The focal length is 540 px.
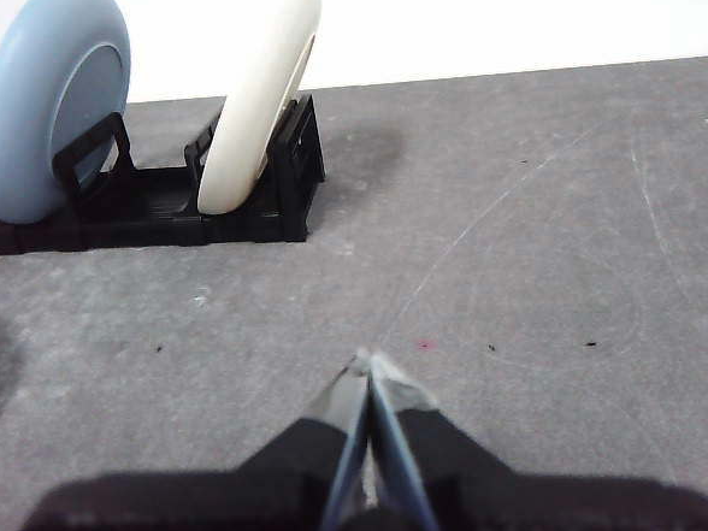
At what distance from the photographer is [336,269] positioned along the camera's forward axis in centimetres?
38.0

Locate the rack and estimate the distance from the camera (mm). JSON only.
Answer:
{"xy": [253, 212], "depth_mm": 415}

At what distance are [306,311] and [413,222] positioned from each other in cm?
12.6

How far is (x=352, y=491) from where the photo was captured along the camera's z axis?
0.333ft

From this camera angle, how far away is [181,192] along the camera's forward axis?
50.5 centimetres

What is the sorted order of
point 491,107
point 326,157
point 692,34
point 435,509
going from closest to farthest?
1. point 435,509
2. point 326,157
3. point 491,107
4. point 692,34

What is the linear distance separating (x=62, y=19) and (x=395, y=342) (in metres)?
0.303

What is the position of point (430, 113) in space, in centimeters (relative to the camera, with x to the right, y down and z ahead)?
(8.8, -17.4, 62.0)

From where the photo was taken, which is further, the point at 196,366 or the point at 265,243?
the point at 265,243

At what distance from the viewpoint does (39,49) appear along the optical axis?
1.157 ft

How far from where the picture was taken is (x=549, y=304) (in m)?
0.323

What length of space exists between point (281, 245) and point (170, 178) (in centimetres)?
16.3

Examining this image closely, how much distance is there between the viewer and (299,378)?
11.70 inches

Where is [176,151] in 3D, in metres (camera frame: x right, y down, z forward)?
(-0.197, -0.127, 0.611)

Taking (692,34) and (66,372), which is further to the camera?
(692,34)

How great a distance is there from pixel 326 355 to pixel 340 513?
0.223 meters

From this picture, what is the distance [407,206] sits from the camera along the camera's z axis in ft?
1.459

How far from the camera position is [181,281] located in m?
0.391
